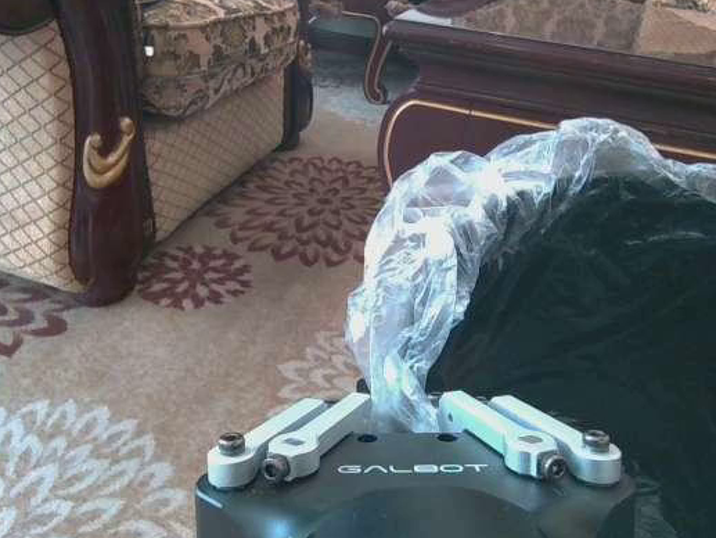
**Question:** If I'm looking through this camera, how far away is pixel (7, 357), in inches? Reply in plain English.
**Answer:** The z-distance from the camera to pixel (7, 357) is 33 inches.

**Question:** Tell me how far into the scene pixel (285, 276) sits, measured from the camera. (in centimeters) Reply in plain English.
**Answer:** The z-distance from the camera to pixel (285, 276) is 111 centimeters.

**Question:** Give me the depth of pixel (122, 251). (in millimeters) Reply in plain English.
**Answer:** The distance from the camera to pixel (122, 251) is 943 millimeters.

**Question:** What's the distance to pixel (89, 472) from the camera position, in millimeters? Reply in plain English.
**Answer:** The depth of pixel (89, 472) is 699 millimeters.

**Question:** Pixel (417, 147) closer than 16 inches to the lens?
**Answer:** No

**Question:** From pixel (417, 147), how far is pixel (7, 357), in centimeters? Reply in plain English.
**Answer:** The straight-line distance between pixel (417, 147) and pixel (7, 357) is 71 centimeters.

